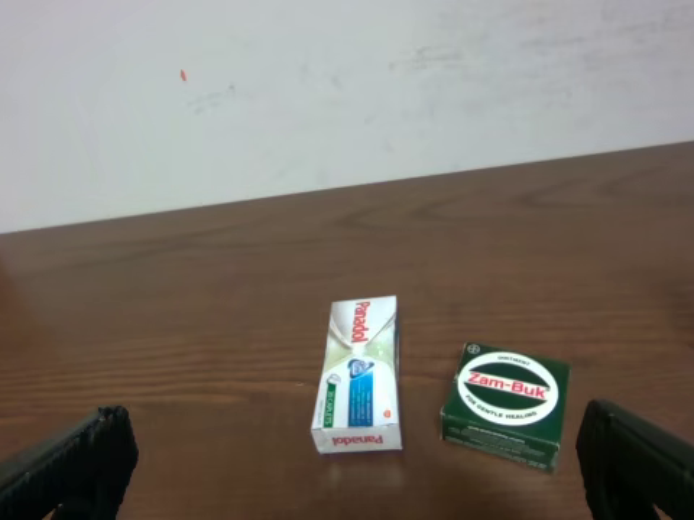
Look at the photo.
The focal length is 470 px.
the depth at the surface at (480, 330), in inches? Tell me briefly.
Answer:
The z-distance from the camera to the surface at (480, 330) is 13.9 inches.
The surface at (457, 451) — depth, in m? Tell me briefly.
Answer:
From where the picture was taken, the surface at (457, 451) is about 0.270 metres away.
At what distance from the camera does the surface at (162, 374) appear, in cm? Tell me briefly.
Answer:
The z-distance from the camera to the surface at (162, 374) is 35.9 centimetres.
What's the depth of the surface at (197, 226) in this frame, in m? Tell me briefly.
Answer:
The distance between the lens and the surface at (197, 226) is 0.582 metres.
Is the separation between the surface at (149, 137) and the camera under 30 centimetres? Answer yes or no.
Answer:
no
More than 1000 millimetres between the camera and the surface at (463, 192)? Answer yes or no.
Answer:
no
